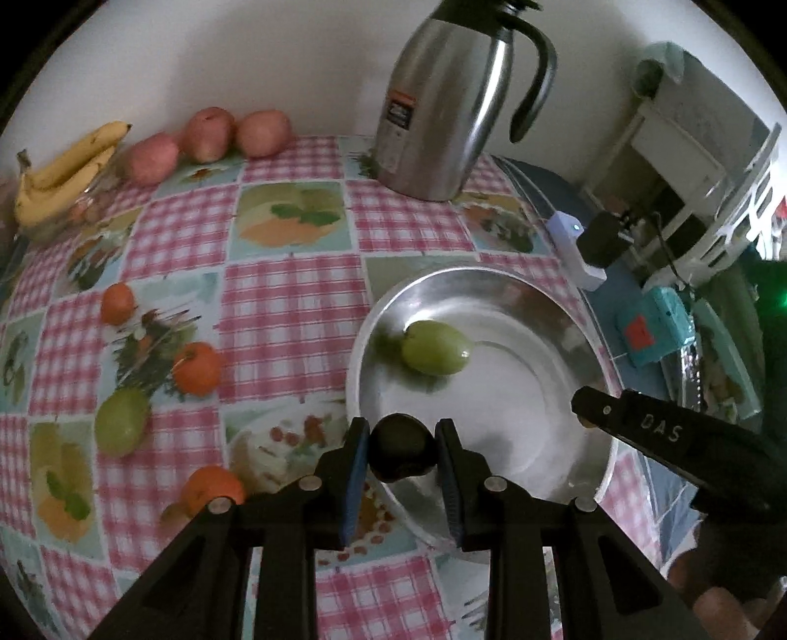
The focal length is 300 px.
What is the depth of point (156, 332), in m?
0.186
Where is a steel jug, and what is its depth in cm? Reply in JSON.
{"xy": [444, 103], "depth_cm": 21.7}
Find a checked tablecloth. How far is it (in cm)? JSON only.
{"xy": [289, 315], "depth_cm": 22.1}
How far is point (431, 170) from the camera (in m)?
0.288
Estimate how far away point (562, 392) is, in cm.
24.7
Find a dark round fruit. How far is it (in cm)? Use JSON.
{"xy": [403, 454], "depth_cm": 10.6}
